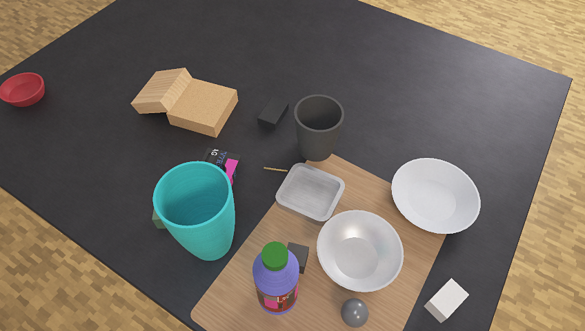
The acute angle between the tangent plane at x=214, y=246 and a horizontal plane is 83 deg.
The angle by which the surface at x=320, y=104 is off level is 85 deg.
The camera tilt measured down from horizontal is 56 deg.
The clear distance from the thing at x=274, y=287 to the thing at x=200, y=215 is 5.6 cm.
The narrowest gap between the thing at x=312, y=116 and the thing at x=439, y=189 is 11.2 cm.
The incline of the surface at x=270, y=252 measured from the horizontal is 0 deg.
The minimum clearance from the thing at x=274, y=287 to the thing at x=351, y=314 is 6.2 cm.
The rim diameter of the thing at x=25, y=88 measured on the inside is 7.4 cm.
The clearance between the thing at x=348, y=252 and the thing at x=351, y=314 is 0.9 cm.
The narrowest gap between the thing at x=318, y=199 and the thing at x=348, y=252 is 1.7 cm.
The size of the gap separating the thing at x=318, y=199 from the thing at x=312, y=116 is 1.7 cm.
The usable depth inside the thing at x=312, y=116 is 9.0 cm.
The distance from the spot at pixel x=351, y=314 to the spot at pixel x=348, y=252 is 10.3 cm.
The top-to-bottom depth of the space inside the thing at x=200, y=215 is 14.5 cm.
